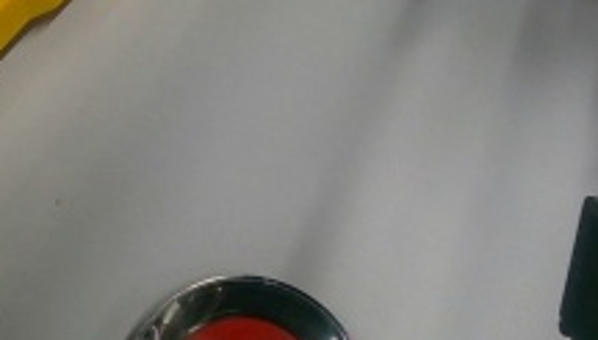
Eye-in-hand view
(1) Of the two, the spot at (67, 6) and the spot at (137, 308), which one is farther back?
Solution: spot at (67, 6)
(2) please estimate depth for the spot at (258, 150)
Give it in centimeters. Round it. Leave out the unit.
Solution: 20
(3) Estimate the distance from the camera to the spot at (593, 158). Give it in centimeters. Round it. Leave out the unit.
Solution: 23
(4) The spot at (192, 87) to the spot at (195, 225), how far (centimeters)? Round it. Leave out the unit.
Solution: 6
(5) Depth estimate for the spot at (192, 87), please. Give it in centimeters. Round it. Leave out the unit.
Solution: 21
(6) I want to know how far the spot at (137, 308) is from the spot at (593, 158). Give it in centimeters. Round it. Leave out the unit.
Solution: 17
